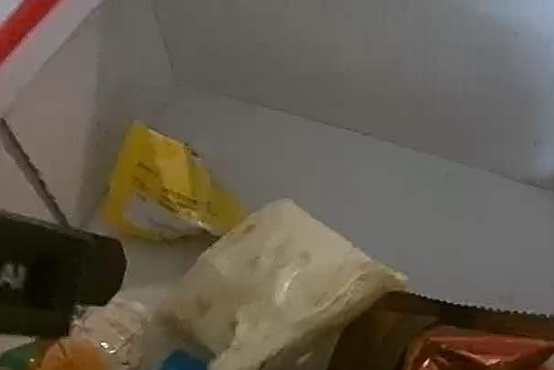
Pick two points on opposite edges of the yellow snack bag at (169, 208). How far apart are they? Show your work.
True size ≈ 4.0 cm
Edge pixels: (156, 240), (194, 152)
Apparent size = √((194 - 156)² + (240 - 152)²) = 96 px
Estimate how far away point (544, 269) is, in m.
0.265
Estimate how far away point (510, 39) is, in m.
0.231
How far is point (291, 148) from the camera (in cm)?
31.0
